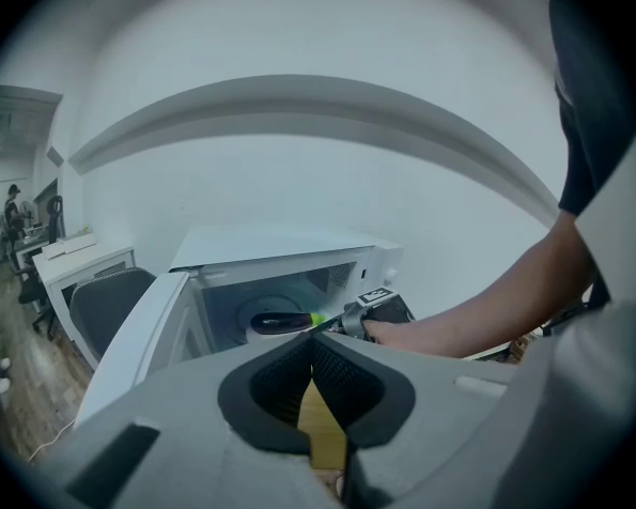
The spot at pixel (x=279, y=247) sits 0.240 m from the camera.
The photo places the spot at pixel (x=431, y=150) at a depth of 0.536 m.
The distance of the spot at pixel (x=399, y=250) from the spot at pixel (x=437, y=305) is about 0.676 m.
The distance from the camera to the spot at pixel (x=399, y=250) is 0.363 m.
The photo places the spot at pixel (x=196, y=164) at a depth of 0.539 m.
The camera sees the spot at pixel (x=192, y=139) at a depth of 0.504 m.
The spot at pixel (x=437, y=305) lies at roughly 0.758 m from the camera.
